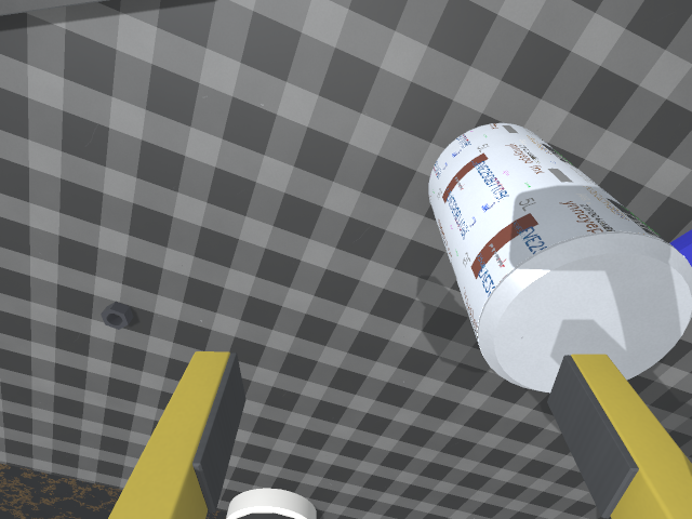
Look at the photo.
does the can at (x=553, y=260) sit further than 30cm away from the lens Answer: no
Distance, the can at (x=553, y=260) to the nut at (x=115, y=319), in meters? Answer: 0.280m
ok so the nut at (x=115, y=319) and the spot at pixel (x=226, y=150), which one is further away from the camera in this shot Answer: the nut at (x=115, y=319)
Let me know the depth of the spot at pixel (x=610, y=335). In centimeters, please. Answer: 13.2cm
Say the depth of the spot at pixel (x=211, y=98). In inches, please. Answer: 8.4in
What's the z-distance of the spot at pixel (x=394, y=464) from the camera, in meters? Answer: 0.383m
